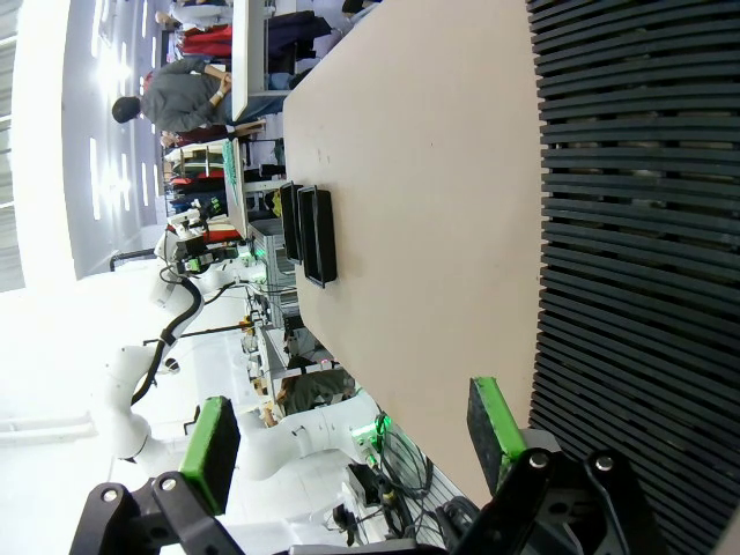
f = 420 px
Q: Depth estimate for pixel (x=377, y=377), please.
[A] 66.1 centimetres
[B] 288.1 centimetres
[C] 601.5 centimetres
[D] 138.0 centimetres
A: A
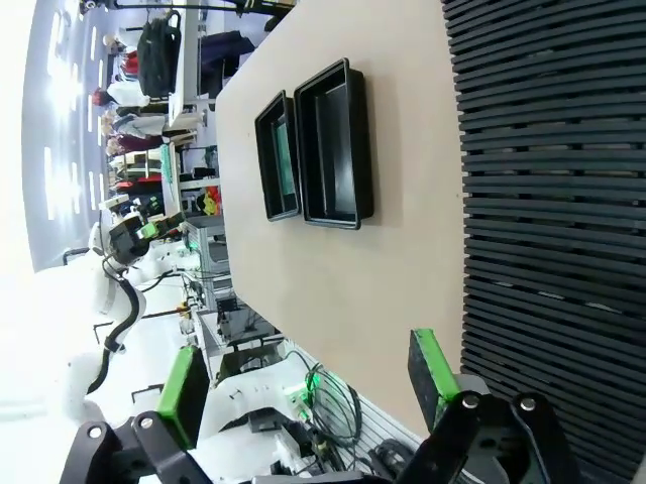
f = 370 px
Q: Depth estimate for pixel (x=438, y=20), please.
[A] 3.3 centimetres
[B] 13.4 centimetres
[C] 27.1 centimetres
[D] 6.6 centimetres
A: C
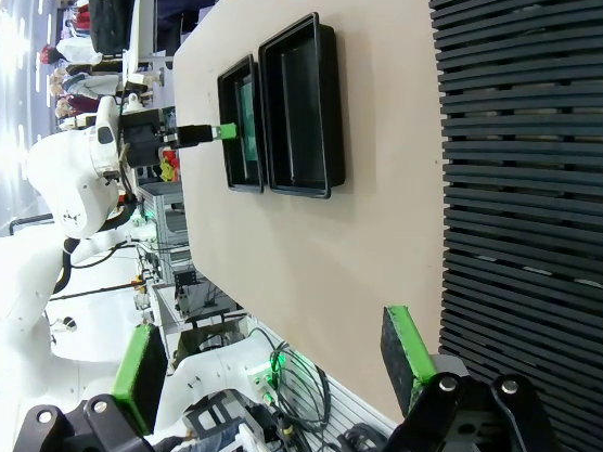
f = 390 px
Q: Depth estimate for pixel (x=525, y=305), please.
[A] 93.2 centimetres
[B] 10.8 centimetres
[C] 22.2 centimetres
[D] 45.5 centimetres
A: C
